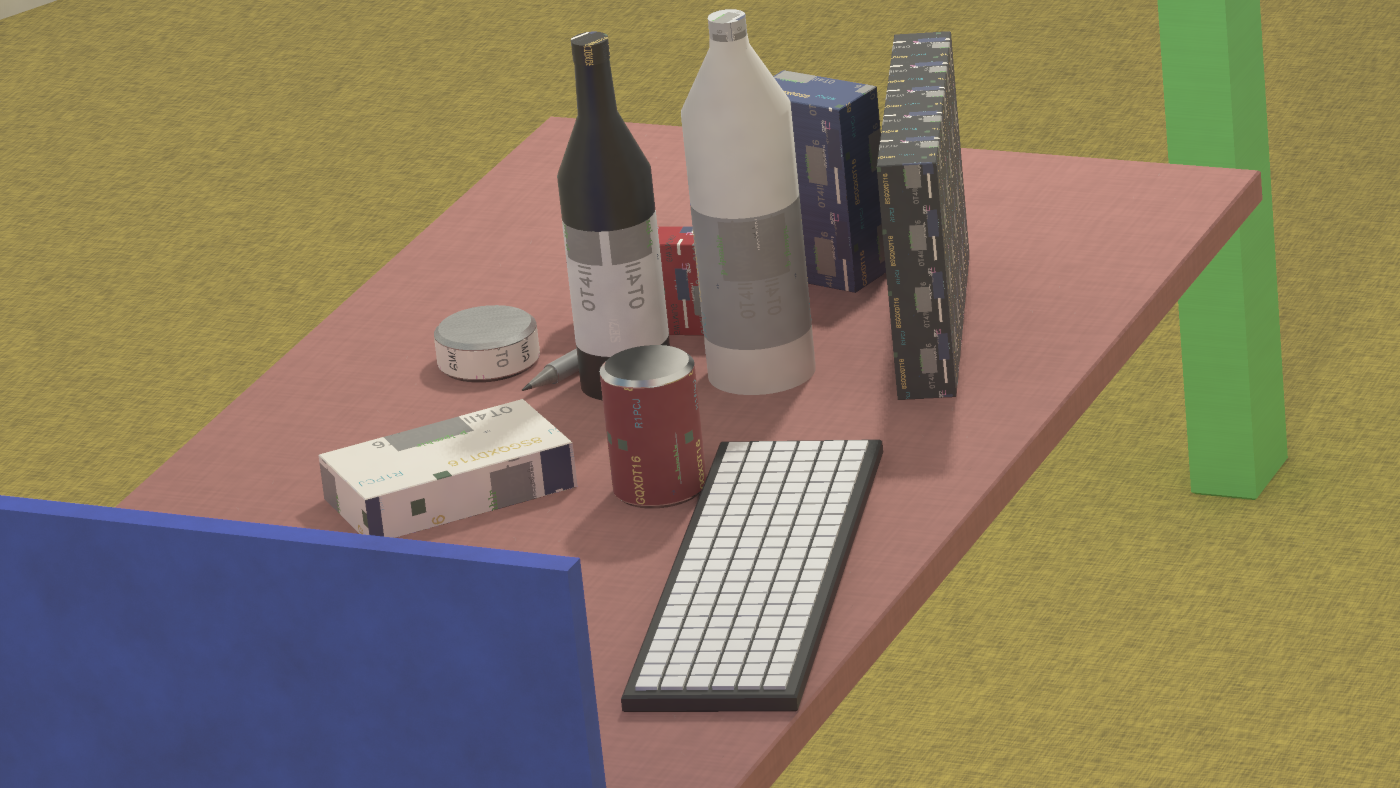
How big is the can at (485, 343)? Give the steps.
Physical size ~ 8.4 cm
Opposite edges: (436, 349), (537, 337)
Size in the image = sqrt((537 - 436)**2 + (349 - 337)**2) = 102 px
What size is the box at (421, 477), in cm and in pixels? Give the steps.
Physical size ~ 19.4 cm
Opposite edges: (329, 503), (567, 438)
Size in the image = sqrt((567 - 329)**2 + (503 - 438)**2) = 247 px
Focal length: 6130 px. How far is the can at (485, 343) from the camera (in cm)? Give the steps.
Depth = focal length * physical size / size in the image = 6130 * 8.4 / 102 = 504.8 cm
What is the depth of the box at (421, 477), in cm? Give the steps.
Depth = focal length * physical size / size in the image = 6130 * 19.4 / 247 = 481.5 cm
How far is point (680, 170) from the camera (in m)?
5.398
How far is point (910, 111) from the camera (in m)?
4.926
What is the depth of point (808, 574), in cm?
460.1
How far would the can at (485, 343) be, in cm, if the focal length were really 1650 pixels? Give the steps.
Depth = focal length * physical size / size in the image = 1650 * 8.4 / 102 = 135.9 cm
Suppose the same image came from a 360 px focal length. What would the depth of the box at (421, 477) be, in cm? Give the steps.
Depth = focal length * physical size / size in the image = 360 * 19.4 / 247 = 28.3 cm
